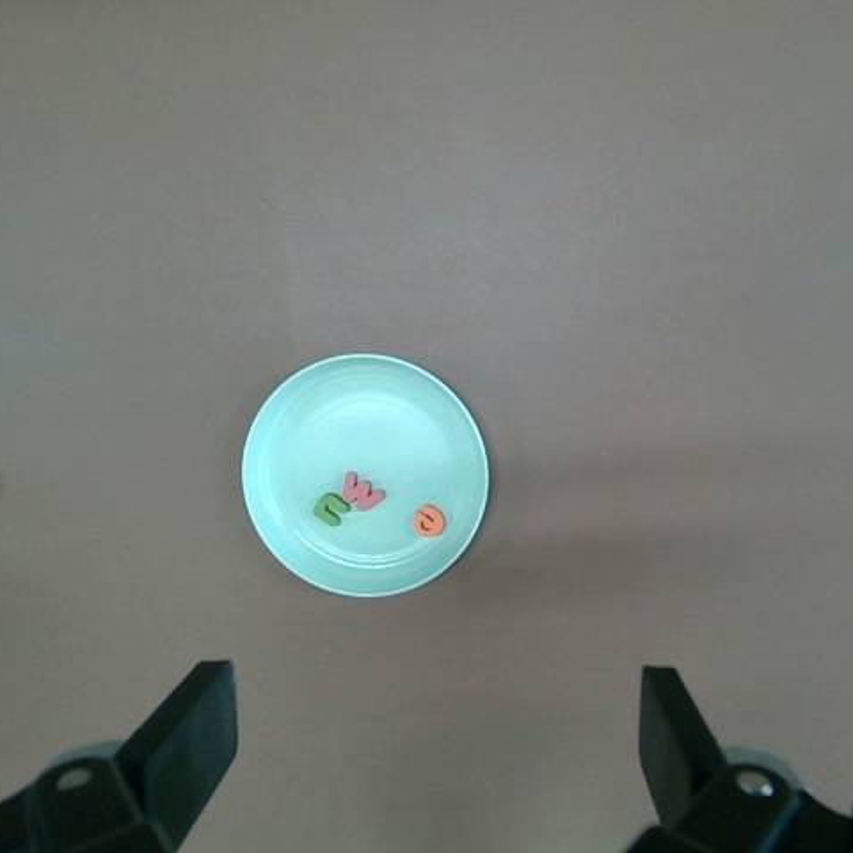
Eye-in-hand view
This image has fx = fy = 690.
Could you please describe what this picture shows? A light turquoise plate holding three small colourful letter-shaped pieces sits on a plain greyish-brown surface, with two dark gripper fingers at the bottom edge of the view.
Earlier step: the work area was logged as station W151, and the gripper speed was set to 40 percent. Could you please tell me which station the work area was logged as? Station W151
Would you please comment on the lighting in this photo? The lighting is soft and somewhat dim, with faint shadows on the surface.
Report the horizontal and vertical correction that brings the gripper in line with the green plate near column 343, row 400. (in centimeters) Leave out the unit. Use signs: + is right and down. [-10.5, -3.6]
